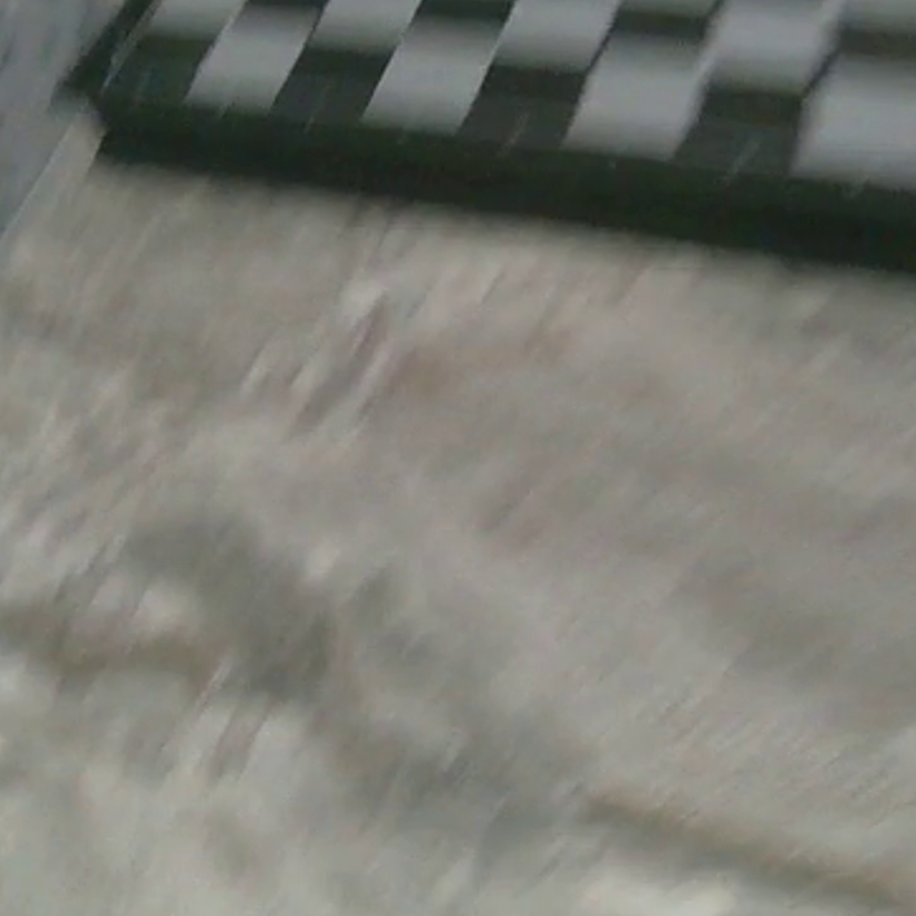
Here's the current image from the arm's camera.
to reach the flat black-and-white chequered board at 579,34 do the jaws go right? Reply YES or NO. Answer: YES
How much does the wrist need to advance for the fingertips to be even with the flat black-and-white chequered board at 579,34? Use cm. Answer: Estimated 32.8 cm.
